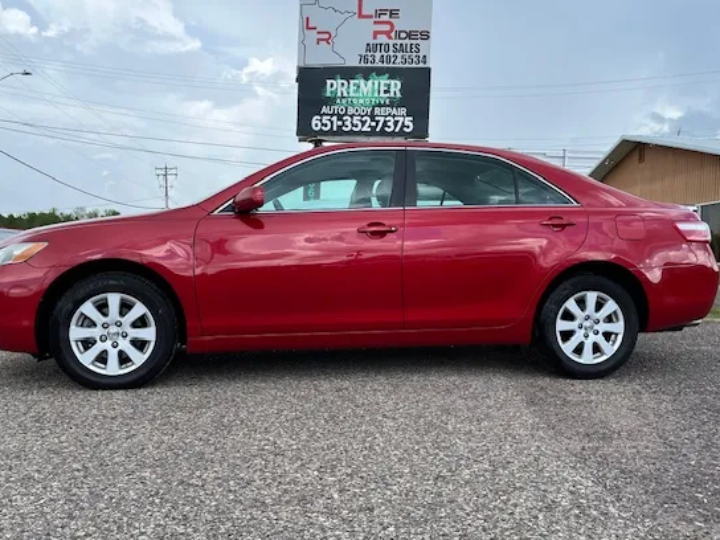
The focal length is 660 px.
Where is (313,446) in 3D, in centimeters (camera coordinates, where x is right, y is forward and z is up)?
(-21, 296, -80)

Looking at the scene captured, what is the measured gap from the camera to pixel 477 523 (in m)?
2.22

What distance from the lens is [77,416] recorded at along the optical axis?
3.40 meters

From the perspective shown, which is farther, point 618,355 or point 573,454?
point 618,355

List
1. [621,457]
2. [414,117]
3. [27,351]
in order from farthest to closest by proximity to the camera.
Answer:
[414,117], [27,351], [621,457]

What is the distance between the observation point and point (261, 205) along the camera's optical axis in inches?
160

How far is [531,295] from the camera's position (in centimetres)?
432

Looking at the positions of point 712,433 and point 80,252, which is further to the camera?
point 80,252

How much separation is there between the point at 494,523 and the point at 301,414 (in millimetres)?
1458

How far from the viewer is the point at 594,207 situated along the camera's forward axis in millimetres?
4478

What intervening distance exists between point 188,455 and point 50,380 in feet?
6.26

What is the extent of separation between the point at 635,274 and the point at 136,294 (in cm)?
321

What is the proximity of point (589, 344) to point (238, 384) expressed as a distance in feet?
7.55

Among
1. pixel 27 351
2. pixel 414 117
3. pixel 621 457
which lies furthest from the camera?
pixel 414 117

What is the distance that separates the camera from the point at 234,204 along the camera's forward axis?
410 centimetres

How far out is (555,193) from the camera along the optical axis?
4.51 m

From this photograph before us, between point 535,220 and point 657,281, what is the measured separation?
2.98 feet

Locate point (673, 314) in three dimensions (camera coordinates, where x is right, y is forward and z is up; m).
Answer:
(2.09, 4.47, -0.30)

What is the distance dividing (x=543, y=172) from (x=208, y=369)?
2692 mm

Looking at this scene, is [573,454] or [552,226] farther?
[552,226]

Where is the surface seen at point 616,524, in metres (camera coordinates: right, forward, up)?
(0.87, 2.24, -0.86)

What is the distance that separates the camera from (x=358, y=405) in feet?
12.0

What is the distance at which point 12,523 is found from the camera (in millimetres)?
2157
